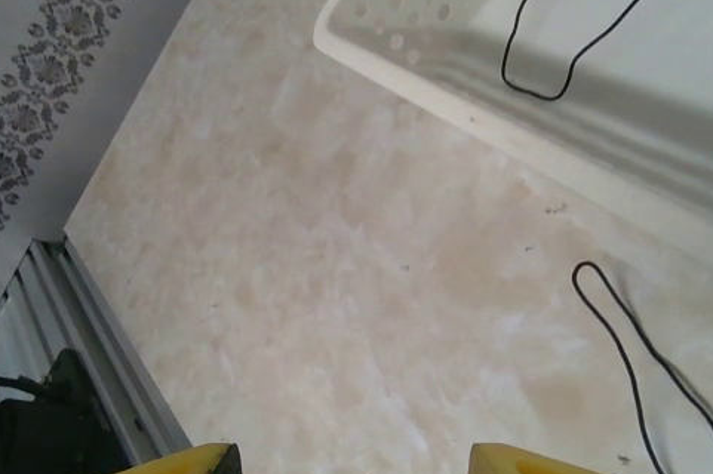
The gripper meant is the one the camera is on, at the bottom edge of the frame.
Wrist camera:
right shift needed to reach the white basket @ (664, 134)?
yep
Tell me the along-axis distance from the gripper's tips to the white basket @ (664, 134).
0.172 meters
